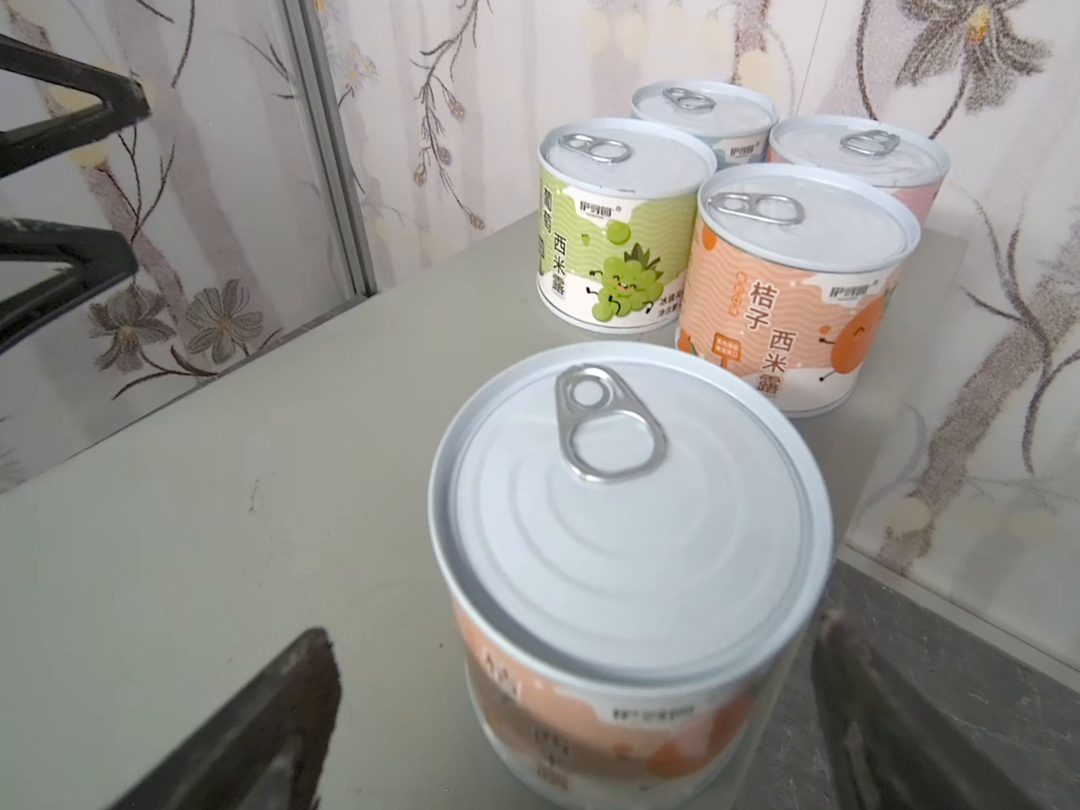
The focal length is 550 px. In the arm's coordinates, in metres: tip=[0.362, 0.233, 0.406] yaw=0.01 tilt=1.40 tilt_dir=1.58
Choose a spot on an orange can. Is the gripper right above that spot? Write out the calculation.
Orange can: pixel (803, 238)
Where the gripper would land: (568, 660)
Error right in the image ≈ 0.078 m
Error up in the image ≈ 0.121 m
Image right, in the arm's axes = (cos(yaw), sin(yaw)) = (cos(0.01), sin(0.01)) = (1.000, 0.010)
Image up, in the arm's axes = (-sin(yaw), cos(yaw)) = (-0.010, 1.000)
Move = error right × image right + error up × image up = 0.078 × (1.000, 0.010) + 0.121 × (-0.010, 1.000) = (0.077, 0.122) m
Goal = tip + move = (0.362, 0.233) + (0.077, 0.122) = (0.439, 0.355) m
Distance to move = √(0.077² + 0.122²) = 0.144 m
Lined up (within 0.02 m)? 0.144 ≥ 0.02, so no
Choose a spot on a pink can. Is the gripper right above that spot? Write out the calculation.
Pink can: pixel (883, 154)
Where the gripper would land: (568, 660)
Error right in the image ≈ 0.139 m
Error up in the image ≈ 0.195 m
Image right, in the arm's axes = (cos(yaw), sin(yaw)) = (cos(0.01), sin(0.01)) = (1.000, 0.010)
Image up, in the arm's axes = (-sin(yaw), cos(yaw)) = (-0.010, 1.000)
Move = error right × image right + error up × image up = 0.139 × (1.000, 0.010) + 0.195 × (-0.010, 1.000) = (0.137, 0.196) m
Goal = tip + move = (0.362, 0.233) + (0.137, 0.196) = (0.499, 0.429) m
Distance to move = √(0.137² + 0.196²) = 0.239 m
Lined up (within 0.02 m)? 0.239 ≥ 0.02, so no
